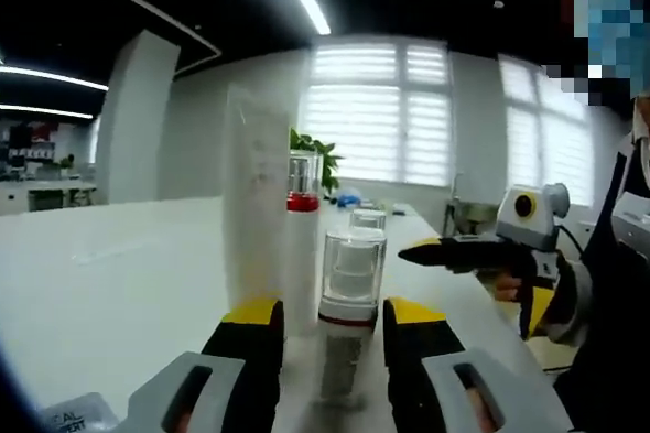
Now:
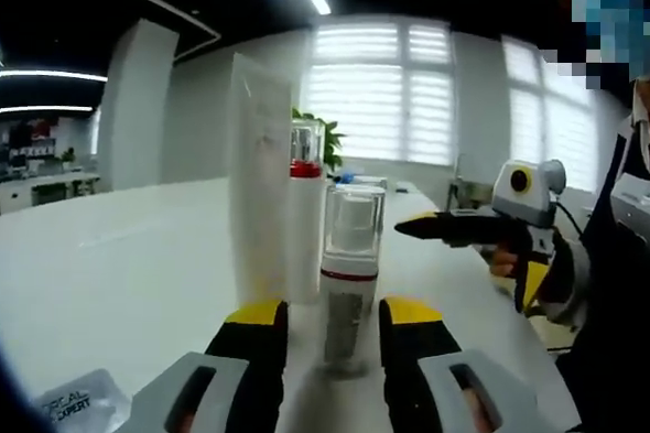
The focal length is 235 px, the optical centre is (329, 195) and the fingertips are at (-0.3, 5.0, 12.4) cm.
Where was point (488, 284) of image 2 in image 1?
[491, 309]
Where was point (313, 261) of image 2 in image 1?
[310, 294]
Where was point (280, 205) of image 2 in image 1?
[276, 233]
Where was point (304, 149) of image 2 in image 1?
[302, 180]
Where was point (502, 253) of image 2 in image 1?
[506, 278]
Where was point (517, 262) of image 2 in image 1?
[521, 286]
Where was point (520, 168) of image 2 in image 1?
[524, 193]
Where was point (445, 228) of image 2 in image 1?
[448, 253]
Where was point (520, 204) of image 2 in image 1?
[524, 229]
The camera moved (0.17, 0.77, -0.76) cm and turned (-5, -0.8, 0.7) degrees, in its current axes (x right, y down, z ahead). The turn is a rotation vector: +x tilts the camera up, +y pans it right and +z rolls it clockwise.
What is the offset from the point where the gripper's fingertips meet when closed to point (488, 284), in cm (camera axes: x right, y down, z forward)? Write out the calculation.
In image 1: (491, 309)
Lens distortion: too large to triangulate
Depth ≈ 23.8 cm
Right of the camera ≈ 20.9 cm
Down from the camera ≈ 11.7 cm
Offset = (right, down, depth) − fingertips = (20.9, 11.7, 23.8) − (-0.3, 5.0, 12.4) = (21.2, 6.7, 11.4) cm
Is that point where the fingertips would close? no
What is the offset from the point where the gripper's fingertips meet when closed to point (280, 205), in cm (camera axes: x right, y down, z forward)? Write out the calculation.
In image 1: (276, 233)
Lens distortion: small
With the camera's turn undone = (276, 233) rotated by (5, 0.8, -0.7) degrees = (280, 213)
Disparity in y = 213 − 205 = 8 px, too small to triangulate
Depth ≈ 13.9 cm
Right of the camera = (x − centre x) × depth / focal length = (280 − 329) × 13.9 / 235 = -2.9 cm
Down from the camera = (y − centre y) × depth / focal length = (205 − 195) × 13.9 / 235 = 0.6 cm
Offset = (right, down, depth) − fingertips = (-2.9, 0.6, 13.9) − (-0.3, 5.0, 12.4) = (-2.6, -4.4, 1.5) cm
Is that point where the fingertips would close? no
